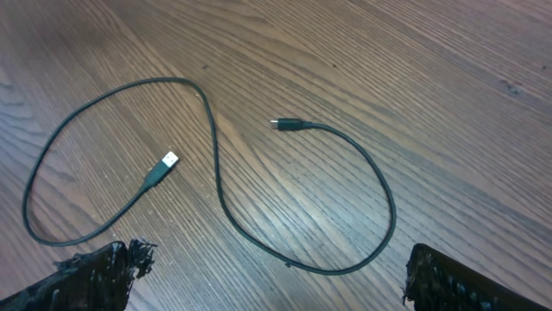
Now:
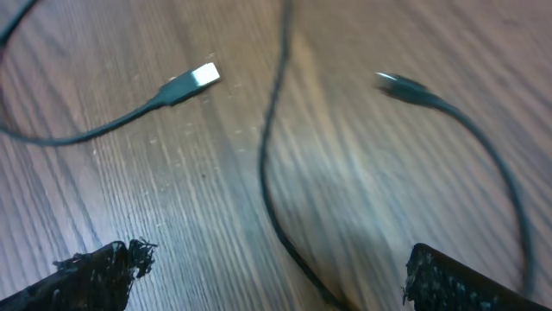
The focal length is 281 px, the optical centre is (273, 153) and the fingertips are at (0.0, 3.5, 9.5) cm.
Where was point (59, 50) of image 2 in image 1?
[69, 178]
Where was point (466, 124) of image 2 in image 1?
[329, 130]
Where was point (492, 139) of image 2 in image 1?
[347, 133]
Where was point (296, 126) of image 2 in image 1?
[235, 169]
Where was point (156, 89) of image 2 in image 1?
[142, 179]
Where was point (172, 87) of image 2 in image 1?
[152, 174]
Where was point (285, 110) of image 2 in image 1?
[225, 161]
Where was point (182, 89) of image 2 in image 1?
[159, 173]
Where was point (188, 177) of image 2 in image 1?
[180, 225]
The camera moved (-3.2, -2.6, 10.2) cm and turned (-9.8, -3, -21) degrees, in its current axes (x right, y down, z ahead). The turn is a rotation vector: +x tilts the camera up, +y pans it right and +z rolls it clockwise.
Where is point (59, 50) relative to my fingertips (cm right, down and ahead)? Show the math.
Match in image 1: (69, 178)
Lens distortion: small
Without the rotation = (69, 178) rotated by (9.8, 3, 21) degrees = (99, 60)
Shift in x = 99 − 59 = 40 px
Pixels from centre = 99 − 273 = -174 px
Depth = (focal length × move right − pixels from centre × move ahead) ÷ shift = (281 × (-3.2) − (-174) × 10.2) ÷ 40 = (-899.2 − (-1774.8)) ÷ 40 = 875.6 ÷ 40 = 21.9 cm
Right of the camera ≈ -17.0 cm
Down from the camera ≈ -8.1 cm
Offset = (right, down, depth) − fingertips = (-17.0, -8.1, 21.9) − (0.0, 3.5, 9.5) = (-17.0, -11.6, 12.4) cm
If I closed now, would that point be between the fingertips? no
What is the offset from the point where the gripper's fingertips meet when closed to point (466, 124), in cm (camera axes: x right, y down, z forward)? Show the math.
Match in image 1: (329, 130)
Lens distortion: small
Without the rotation = (329, 130) rotated by (9.8, 3, 21) degrees = (359, 106)
Shift in x = 359 − 466 = -107 px
Pixels from centre = 359 − 273 = 86 px
Depth = (focal length × move right − pixels from centre × move ahead) ÷ shift = (281 × (-3.2) − 86 × 10.2) ÷ (-107) = (-899.2 − 877.2) ÷ (-107) = -1776.4 ÷ (-107) = 16.6 cm
Right of the camera = (x − centre x) × depth ÷ focal length = (466 − 273) × 16.6 ÷ 281 = 11.4 cm
Down from the camera = (y − centre y) × depth ÷ focal length = (124 − 153) × 16.6 ÷ 281 = -1.7 cm
Offset = (right, down, depth) − fingertips = (11.4, -1.7, 16.6) − (0.0, 3.5, 9.5) = (11.4, -5.2, 7.1) cm
If I closed now, would that point be between the fingertips? no
